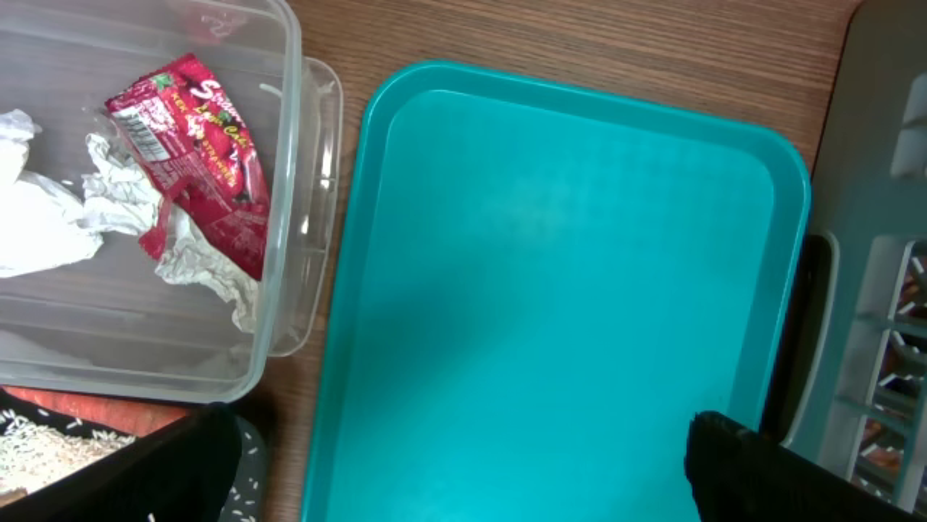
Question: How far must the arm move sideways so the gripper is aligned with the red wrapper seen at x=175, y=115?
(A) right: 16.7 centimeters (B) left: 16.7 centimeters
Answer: (B)

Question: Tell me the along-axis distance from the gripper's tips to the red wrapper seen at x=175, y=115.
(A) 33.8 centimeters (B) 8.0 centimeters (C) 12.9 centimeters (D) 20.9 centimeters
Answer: (D)

